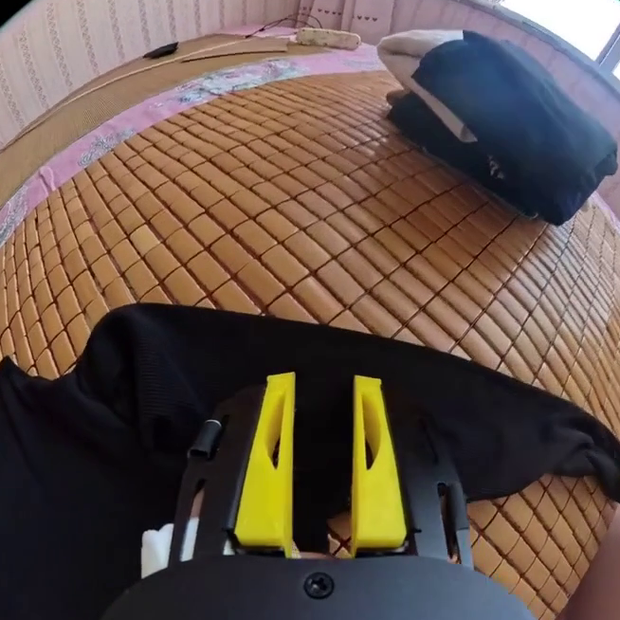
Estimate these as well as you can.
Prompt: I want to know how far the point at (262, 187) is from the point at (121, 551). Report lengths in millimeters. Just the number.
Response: 348

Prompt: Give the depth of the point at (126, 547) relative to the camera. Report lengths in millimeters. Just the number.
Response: 111

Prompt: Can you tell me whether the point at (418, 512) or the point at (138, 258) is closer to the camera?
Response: point at (418, 512)

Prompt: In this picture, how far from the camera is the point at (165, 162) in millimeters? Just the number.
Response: 304

